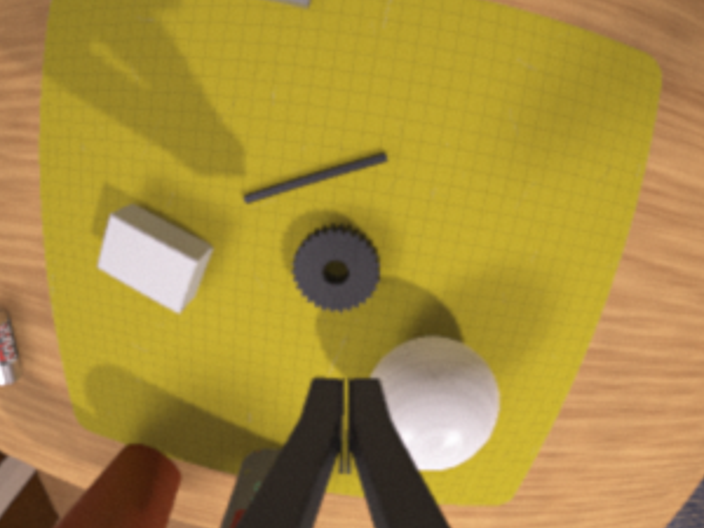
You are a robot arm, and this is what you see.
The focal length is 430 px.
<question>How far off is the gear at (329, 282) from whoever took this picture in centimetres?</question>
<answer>20.9</answer>
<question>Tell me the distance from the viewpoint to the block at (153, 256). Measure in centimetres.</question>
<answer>19.6</answer>
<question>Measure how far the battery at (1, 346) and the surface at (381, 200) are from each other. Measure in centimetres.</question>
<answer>27.9</answer>
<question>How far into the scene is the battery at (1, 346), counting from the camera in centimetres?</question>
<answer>23.3</answer>
